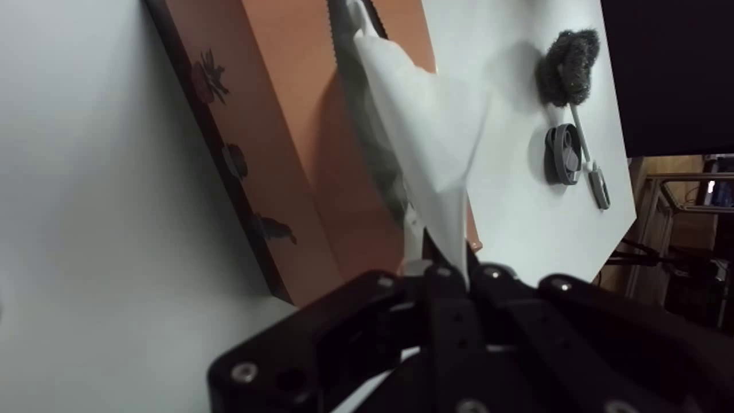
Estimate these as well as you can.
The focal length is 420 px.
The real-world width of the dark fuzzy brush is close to 2.5 in.
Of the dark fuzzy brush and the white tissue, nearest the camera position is the white tissue.
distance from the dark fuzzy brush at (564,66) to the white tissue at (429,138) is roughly 18.2 in
